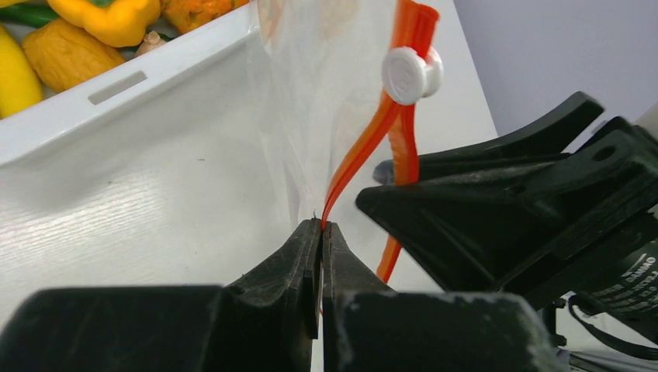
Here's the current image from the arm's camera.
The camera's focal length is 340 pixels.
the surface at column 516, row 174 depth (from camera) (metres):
0.15
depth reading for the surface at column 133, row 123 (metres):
0.35
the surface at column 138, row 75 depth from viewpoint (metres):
0.22
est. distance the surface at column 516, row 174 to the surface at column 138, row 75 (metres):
0.23
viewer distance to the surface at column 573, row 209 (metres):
0.13
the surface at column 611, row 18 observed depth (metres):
0.55
